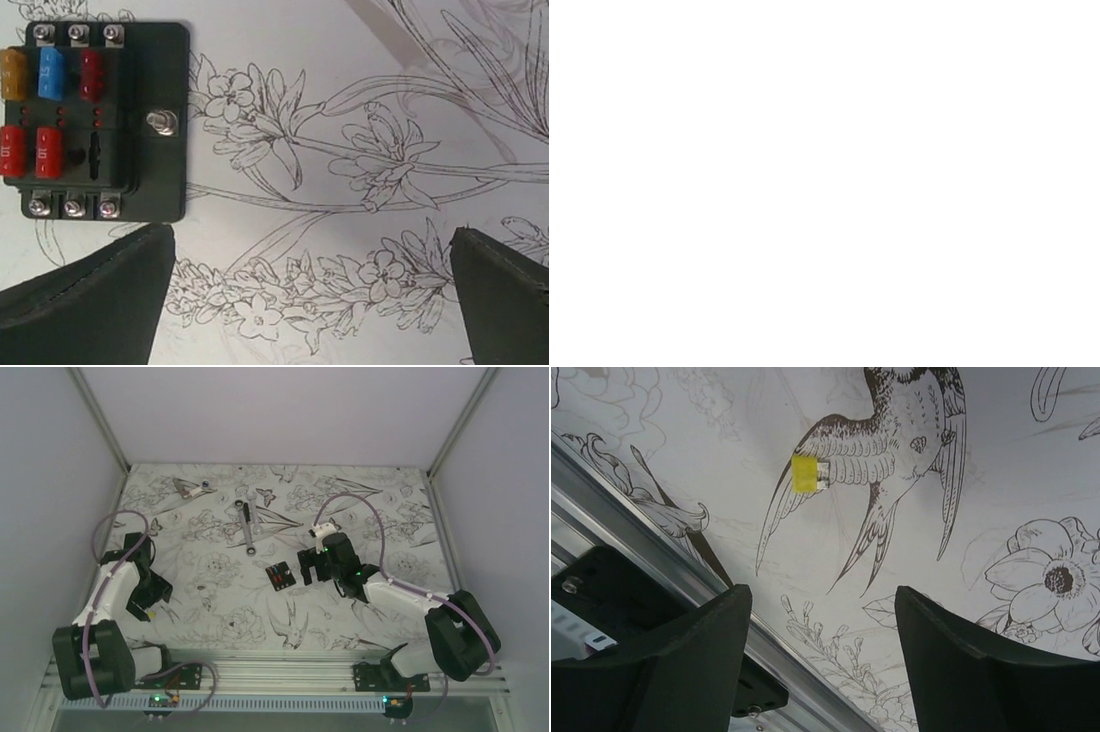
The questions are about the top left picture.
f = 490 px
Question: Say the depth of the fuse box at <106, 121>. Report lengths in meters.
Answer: 0.192 m

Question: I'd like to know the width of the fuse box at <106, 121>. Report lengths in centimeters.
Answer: 7.2 cm

